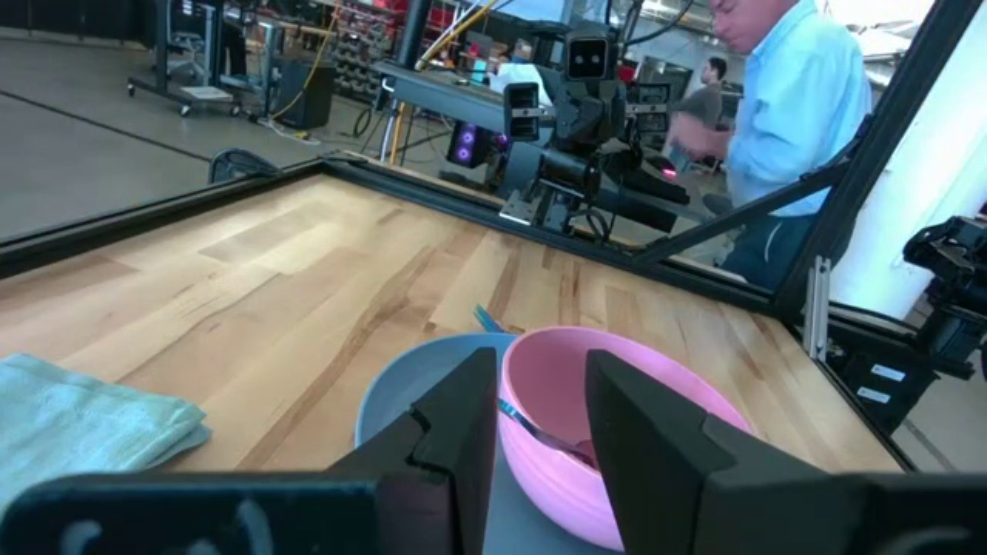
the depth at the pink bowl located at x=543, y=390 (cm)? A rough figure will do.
33 centimetres
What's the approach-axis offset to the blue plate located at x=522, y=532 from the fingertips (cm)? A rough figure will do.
12 centimetres
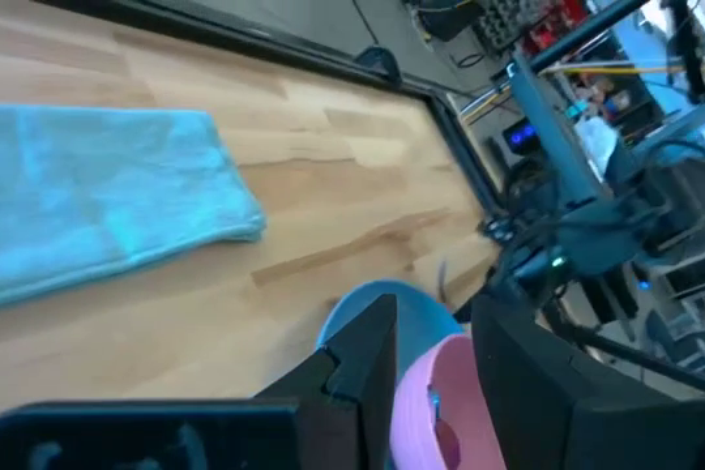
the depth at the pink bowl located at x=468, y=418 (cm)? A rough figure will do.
41 centimetres
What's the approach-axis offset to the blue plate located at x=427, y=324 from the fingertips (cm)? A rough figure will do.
30 centimetres
